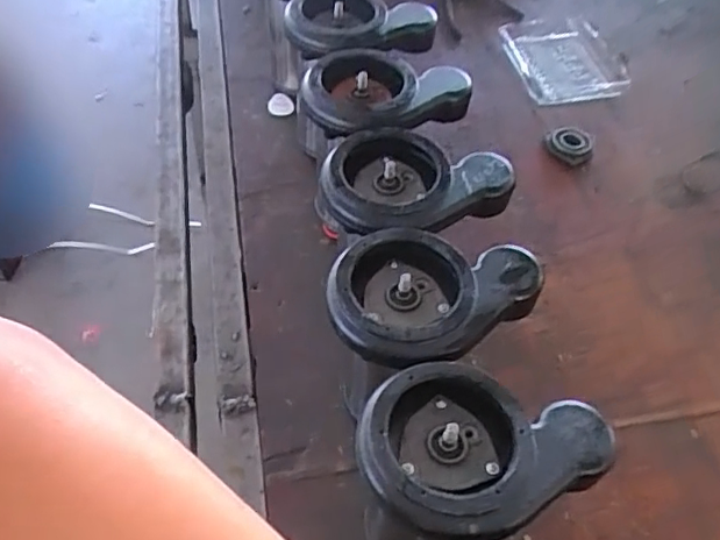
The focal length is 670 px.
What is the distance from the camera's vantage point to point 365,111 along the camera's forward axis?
0.666m

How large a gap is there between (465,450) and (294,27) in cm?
51.5

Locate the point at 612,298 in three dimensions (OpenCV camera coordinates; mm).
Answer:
(288, 33, 771)

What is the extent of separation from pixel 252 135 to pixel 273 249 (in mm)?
207

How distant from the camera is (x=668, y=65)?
3.553ft

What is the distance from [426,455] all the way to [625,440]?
298 mm

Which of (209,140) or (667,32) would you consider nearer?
(209,140)

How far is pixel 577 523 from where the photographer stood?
61.2cm

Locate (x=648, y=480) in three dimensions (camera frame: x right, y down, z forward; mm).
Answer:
(272, 198, 638)

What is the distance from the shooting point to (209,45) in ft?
3.164

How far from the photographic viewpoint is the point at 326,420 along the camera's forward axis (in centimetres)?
64.3

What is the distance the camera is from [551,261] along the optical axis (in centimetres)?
79.0

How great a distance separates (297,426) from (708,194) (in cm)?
63.4

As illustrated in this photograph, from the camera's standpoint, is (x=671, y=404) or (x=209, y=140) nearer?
(x=671, y=404)

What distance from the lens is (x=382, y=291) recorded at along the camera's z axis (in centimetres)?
54.4

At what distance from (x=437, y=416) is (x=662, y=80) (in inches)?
32.00

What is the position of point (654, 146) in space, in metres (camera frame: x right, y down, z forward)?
(0.421, -0.177, 0.967)

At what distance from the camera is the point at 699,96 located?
1.037m

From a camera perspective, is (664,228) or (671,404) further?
(664,228)

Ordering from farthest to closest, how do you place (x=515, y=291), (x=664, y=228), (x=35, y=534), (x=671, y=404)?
(x=664, y=228)
(x=671, y=404)
(x=515, y=291)
(x=35, y=534)

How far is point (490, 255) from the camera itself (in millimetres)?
559

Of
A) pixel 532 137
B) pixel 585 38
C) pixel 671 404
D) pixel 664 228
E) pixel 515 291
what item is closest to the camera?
pixel 515 291

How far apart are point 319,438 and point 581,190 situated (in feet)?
1.592
